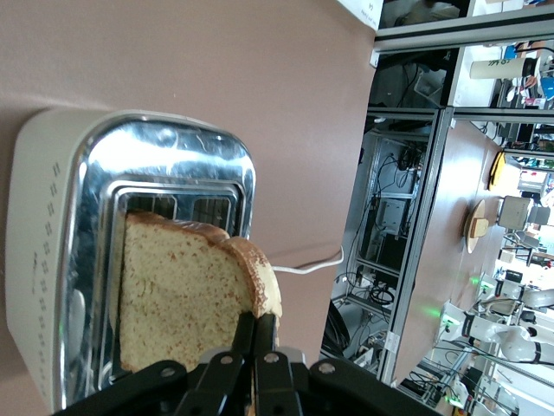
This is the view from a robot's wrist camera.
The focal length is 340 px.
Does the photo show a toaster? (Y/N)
Y.
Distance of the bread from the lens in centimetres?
Approx. 17.9 cm.
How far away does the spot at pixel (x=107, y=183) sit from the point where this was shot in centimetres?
Approx. 20.2 cm.
